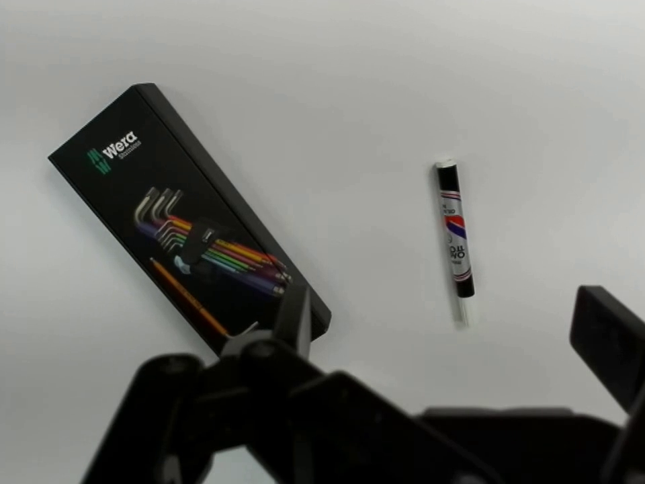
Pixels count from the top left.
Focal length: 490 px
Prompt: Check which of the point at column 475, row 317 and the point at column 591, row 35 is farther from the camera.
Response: point at column 475, row 317

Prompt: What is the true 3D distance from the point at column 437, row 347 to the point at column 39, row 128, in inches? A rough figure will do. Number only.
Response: 15

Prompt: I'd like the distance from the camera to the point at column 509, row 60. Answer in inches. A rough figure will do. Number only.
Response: 15

